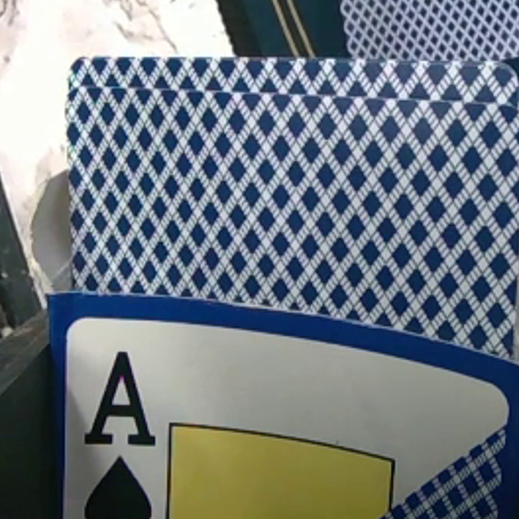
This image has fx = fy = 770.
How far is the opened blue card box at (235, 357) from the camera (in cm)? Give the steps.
True size: about 6.1 cm
Opposite edges: (54, 353), (518, 365)
Size in the image = sqrt((518 - 54)^2 + (365 - 353)^2) = 464 px
Distance = focal length * true size / size in the image = 770 * 6.1 / 464 = 10.1 cm
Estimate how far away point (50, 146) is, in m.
0.28
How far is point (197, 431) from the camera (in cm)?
10.3
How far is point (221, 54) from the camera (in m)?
0.27
